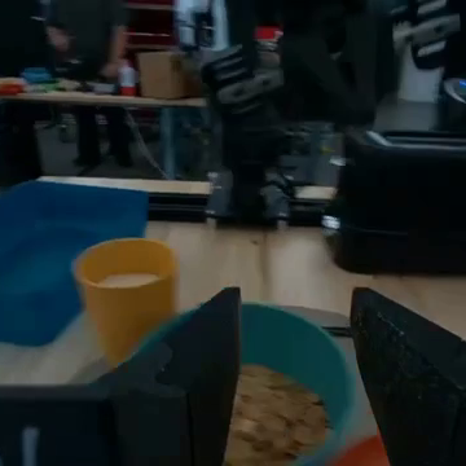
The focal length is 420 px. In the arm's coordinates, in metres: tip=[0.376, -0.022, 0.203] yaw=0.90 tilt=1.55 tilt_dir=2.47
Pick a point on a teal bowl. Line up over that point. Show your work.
Teal bowl: pixel (286, 344)
Where the gripper would land: below the picture
Gap right in the picture ≈ 0.013 m
Gap up in the picture ≈ 0.183 m
Picture right, in the arm's axes = (cos(yaw), sin(yaw)) = (cos(0.90), sin(0.90)) = (0.622, 0.783)
Picture up, in the arm's axes = (-sin(yaw), cos(yaw)) = (-0.783, 0.622)
Move = gap right * picture right + gap up * picture up = 0.013 * (0.622, 0.783) + 0.183 * (-0.783, 0.622) = (-0.135, 0.124) m
Goal = tip + move = (0.376, -0.022) + (-0.135, 0.124) = (0.241, 0.102) m
Length of the move = sqrt((-0.135)^2 + 0.124^2) = 0.183 m
Lined up before moving (within 0.02 m)? 0.183 >= 0.02, so no
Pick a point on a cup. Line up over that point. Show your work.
Cup: pixel (126, 267)
Where the gripper would land: below the picture
Gap right in the picture ≈ -0.126 m
Gap up in the picture ≈ 0.231 m
Picture right, in the arm's axes = (cos(yaw), sin(yaw)) = (cos(0.90), sin(0.90)) = (0.622, 0.783)
Picture up, in the arm's axes = (-sin(yaw), cos(yaw)) = (-0.783, 0.622)
Move = gap right * picture right + gap up * picture up = -0.126 * (0.622, 0.783) + 0.231 * (-0.783, 0.622) = (-0.259, 0.045) m
Goal = tip + move = (0.376, -0.022) + (-0.259, 0.045) = (0.117, 0.023) m
Length of the move = sqrt((-0.259)^2 + 0.045^2) = 0.263 m
Lined up before moving (within 0.02 m)? 0.263 >= 0.02, so no
